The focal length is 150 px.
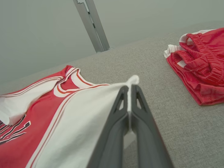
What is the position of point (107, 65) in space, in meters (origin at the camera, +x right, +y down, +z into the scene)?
(-0.011, -0.044, 0.356)

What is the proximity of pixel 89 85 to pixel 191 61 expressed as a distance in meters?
0.192

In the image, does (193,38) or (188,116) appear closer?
(188,116)

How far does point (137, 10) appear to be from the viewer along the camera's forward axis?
25.57 inches

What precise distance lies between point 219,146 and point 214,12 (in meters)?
0.750

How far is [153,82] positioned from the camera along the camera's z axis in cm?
26.0

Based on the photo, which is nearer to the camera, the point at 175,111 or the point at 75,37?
the point at 175,111

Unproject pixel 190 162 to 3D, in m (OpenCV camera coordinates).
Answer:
(0.084, 0.085, 0.158)

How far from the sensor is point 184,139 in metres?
0.174

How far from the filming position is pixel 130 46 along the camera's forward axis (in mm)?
416

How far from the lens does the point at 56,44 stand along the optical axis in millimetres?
717

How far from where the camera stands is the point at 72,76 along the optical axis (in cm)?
35.7

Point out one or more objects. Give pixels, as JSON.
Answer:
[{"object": "white sleeve", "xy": [82, 127]}]

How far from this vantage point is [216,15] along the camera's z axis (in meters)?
0.672

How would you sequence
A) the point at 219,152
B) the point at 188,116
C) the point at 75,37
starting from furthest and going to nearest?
the point at 75,37, the point at 188,116, the point at 219,152

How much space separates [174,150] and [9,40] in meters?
0.795

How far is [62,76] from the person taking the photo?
36.9 centimetres

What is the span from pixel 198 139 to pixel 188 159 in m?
0.027
